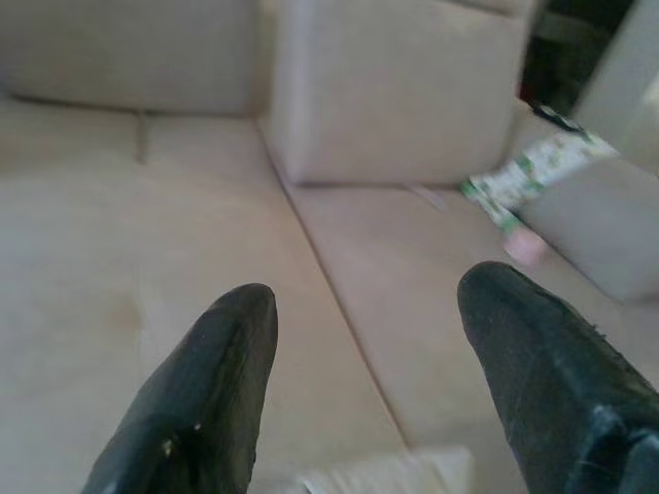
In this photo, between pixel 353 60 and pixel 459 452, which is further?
pixel 353 60

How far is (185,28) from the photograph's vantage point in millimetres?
956

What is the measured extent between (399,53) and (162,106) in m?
0.58

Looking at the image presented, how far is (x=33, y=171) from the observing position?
792mm

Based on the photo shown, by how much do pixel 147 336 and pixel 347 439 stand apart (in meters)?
0.28

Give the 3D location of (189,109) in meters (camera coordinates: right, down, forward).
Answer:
(-0.361, -0.349, 1.058)

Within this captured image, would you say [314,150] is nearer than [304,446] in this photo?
No

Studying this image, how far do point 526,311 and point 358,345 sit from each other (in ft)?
1.98

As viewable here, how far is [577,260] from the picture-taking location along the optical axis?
0.94 m

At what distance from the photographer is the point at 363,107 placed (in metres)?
0.89

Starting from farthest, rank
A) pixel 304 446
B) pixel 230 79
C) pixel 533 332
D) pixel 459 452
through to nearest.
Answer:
pixel 230 79, pixel 304 446, pixel 459 452, pixel 533 332

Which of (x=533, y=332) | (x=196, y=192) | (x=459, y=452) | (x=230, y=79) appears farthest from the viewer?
(x=230, y=79)

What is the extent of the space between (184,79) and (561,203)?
943mm

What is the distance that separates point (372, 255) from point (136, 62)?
699 millimetres

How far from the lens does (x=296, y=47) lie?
84.0 cm

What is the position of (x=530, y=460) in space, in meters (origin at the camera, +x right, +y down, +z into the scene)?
(0.034, 0.036, 0.071)

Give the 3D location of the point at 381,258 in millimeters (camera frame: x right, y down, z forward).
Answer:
(94, 22, 813)

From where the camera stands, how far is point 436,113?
0.95m

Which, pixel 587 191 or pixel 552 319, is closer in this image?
pixel 552 319

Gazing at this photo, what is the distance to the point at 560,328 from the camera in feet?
0.23

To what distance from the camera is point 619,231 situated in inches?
34.90

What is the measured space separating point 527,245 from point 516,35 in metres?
0.49

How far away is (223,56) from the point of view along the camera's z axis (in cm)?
102.2
